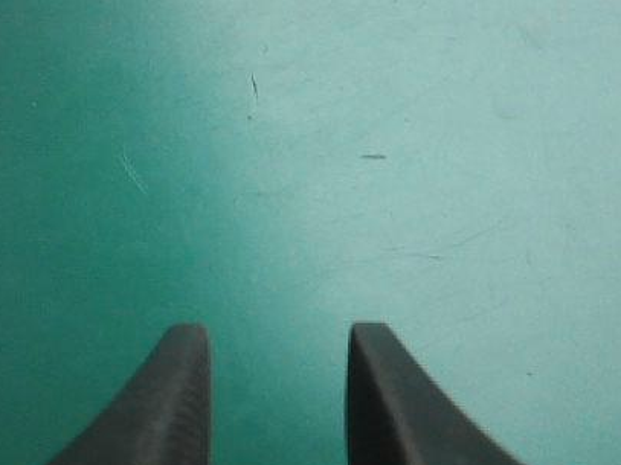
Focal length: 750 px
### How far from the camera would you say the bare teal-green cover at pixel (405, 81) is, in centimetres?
27.0 centimetres

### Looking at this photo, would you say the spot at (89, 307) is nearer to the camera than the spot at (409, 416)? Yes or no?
no

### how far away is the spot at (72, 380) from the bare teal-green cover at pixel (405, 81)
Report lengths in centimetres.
15.4 centimetres

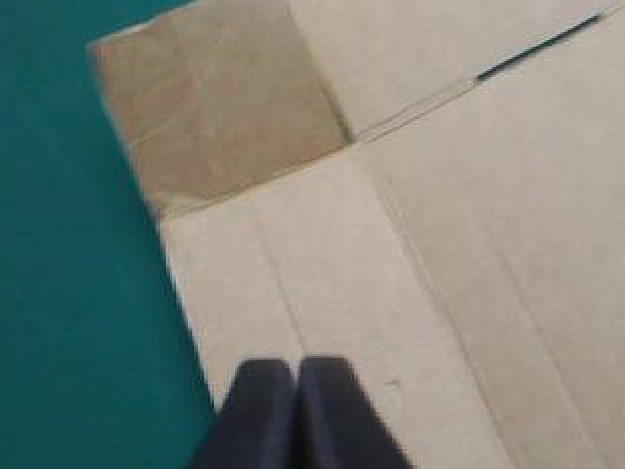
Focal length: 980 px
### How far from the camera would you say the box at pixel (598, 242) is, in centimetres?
38.1 centimetres

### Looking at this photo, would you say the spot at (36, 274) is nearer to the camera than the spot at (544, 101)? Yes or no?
no

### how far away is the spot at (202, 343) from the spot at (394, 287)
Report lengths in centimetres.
8.8 centimetres

